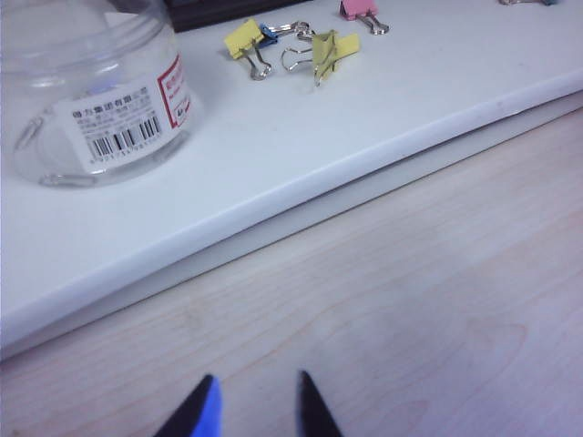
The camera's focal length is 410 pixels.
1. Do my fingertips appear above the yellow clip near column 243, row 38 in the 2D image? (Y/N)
N
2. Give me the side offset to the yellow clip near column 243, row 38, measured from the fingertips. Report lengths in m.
left: 0.031m
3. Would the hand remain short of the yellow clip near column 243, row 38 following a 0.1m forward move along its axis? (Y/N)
Y
